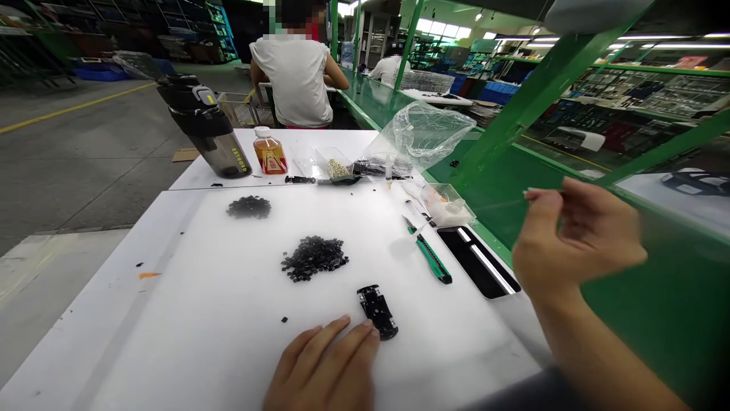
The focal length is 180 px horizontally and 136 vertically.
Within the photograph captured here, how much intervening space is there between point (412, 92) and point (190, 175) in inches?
77.97

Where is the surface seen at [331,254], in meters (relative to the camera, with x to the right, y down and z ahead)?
(-0.042, 0.100, 0.271)

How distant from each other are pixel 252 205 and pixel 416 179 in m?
0.404

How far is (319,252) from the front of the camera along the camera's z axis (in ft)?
0.883

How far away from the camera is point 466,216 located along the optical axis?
34.8cm

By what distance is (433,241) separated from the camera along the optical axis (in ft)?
1.010

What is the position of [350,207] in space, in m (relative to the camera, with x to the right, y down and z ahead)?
(-0.017, 0.007, 0.356)

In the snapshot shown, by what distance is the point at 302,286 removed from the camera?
23.6 cm

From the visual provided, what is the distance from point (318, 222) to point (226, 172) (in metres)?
0.297

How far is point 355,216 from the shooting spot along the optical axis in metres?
0.339

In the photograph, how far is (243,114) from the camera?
6.875ft

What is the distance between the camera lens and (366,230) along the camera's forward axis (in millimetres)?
317

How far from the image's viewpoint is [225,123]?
340 millimetres

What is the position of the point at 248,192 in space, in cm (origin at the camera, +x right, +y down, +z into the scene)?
(-22.3, -3.3, 36.0)

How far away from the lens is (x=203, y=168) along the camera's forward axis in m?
0.449

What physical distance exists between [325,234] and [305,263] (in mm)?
66

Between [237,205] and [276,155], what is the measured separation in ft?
0.573
